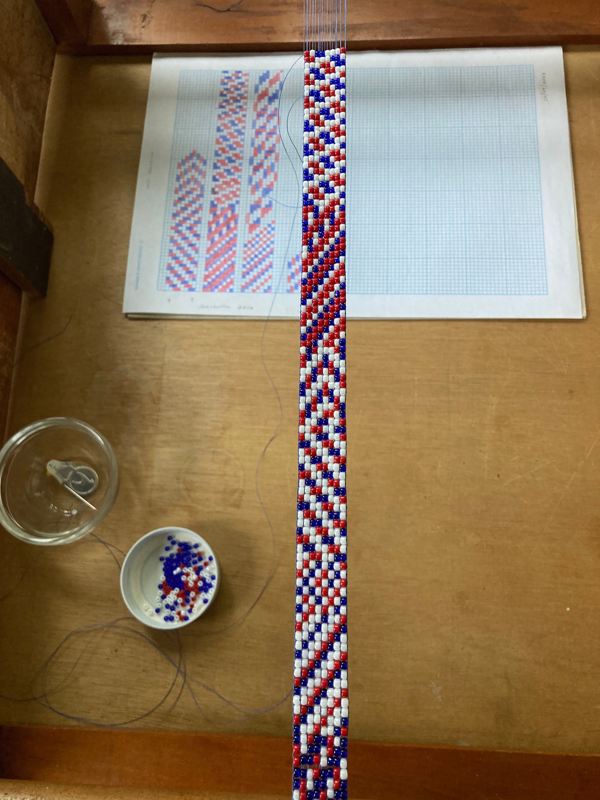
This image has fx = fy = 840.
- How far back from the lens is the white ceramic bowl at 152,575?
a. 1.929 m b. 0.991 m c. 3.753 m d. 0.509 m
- d.
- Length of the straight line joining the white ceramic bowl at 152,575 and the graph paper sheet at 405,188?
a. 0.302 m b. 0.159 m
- a.
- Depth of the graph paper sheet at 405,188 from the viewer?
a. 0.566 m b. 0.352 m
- a.
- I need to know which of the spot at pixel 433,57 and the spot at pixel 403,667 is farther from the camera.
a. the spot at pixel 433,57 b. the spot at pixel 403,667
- a.
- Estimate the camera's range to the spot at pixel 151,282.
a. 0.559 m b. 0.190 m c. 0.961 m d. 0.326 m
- a.
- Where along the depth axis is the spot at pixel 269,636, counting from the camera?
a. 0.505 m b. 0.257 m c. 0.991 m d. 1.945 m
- a.
